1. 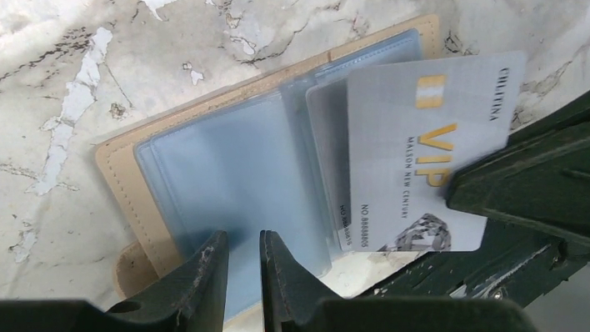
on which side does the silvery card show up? Right.
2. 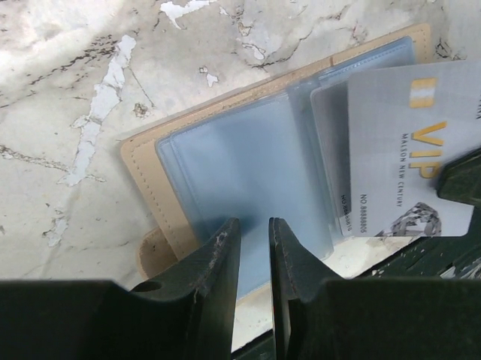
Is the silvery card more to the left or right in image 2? Right.
